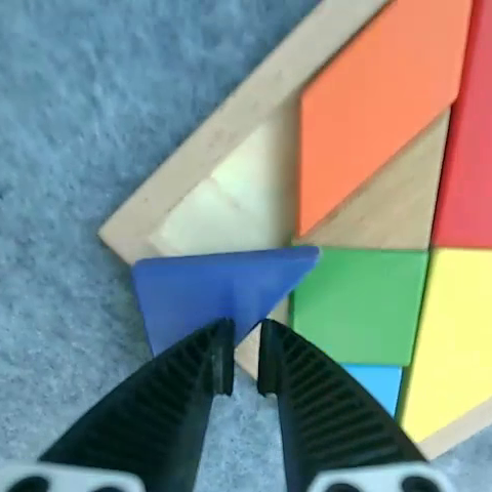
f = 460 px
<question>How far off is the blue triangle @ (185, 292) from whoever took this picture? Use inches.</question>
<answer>4.8</answer>
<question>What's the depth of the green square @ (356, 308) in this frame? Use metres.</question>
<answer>0.123</answer>
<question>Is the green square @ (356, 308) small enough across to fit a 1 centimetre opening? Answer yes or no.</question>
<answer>no</answer>
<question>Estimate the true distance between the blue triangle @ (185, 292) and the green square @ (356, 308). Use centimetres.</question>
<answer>4.5</answer>
